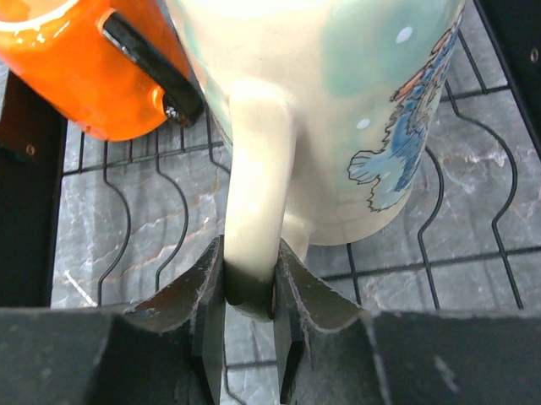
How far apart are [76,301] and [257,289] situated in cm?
16.5

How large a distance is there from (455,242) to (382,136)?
0.400ft

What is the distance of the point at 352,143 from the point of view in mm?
114

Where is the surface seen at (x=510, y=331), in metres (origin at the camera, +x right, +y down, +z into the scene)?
(0.022, 0.012, 0.034)

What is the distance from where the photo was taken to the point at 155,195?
0.245m

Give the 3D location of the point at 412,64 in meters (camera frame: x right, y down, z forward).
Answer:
(0.036, -0.035, 0.095)

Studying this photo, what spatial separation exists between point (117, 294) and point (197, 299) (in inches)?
6.61

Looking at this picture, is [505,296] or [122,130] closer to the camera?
[505,296]

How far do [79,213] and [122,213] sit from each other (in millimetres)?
35

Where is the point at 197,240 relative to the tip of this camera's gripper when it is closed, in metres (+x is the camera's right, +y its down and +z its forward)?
(-0.038, 0.007, 0.081)

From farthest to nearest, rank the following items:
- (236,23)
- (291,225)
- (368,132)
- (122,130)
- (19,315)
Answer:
(122,130), (291,225), (368,132), (236,23), (19,315)

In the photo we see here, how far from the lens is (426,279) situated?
0.201 meters

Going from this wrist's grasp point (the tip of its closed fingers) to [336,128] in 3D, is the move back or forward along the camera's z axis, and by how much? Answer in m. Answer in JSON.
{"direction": "back", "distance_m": 0.043}

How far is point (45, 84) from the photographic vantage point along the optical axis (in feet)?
0.596

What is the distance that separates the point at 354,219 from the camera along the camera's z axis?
16.5 cm

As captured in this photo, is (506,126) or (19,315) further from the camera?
(506,126)

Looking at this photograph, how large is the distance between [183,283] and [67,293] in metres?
0.181

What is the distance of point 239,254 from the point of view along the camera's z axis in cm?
11.7

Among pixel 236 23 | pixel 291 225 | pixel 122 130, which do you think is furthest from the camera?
pixel 122 130

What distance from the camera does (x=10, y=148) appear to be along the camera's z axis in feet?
0.615

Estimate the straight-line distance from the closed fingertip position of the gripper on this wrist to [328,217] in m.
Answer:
0.036

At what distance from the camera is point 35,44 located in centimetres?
15.9

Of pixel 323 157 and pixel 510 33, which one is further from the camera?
pixel 510 33

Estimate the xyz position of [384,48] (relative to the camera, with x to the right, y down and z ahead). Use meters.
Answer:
(0.026, -0.036, 0.086)

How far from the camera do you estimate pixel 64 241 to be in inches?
9.63

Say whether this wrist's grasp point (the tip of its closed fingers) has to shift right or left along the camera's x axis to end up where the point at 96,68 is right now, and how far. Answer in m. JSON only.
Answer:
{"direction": "left", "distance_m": 0.077}

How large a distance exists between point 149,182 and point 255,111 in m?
0.170
